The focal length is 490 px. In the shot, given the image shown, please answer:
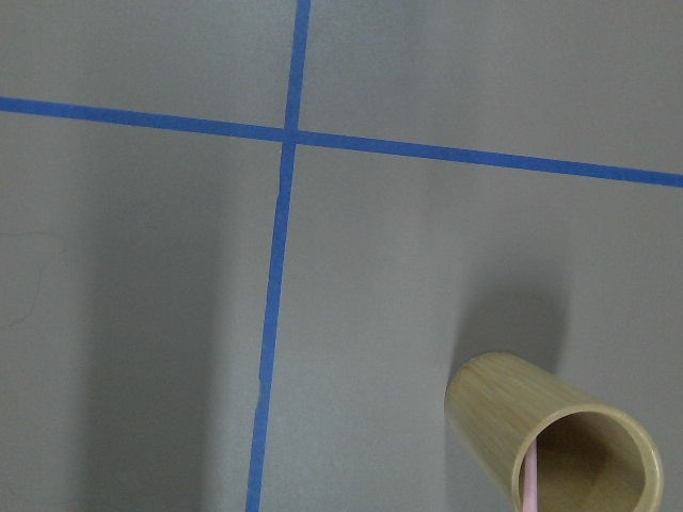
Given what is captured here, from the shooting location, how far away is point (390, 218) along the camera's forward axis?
0.370m

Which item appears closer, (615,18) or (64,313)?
(64,313)

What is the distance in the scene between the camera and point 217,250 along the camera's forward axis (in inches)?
14.24

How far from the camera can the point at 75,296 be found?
1.166 feet

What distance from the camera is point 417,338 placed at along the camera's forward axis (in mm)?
373

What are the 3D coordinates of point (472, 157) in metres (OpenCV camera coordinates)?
(0.098, -0.074, 0.374)

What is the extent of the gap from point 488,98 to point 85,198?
30.5 cm

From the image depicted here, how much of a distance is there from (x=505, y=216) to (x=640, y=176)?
11.2cm

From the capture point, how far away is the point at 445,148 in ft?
1.221

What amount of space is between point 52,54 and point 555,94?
371 millimetres

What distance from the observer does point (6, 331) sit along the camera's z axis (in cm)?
35.2

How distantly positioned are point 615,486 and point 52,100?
0.437 metres

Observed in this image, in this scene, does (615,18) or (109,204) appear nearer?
(109,204)

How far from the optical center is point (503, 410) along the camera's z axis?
280 mm

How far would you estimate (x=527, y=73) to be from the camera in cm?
37.5

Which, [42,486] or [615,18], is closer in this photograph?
[42,486]

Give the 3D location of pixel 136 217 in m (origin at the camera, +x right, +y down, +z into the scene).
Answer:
(-0.150, -0.027, 0.357)

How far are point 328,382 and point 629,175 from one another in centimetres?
28.1

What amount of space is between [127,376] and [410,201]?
244 millimetres

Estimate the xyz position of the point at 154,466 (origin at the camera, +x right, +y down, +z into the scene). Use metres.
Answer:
(-0.138, 0.156, 0.361)

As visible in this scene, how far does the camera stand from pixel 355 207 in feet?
1.208
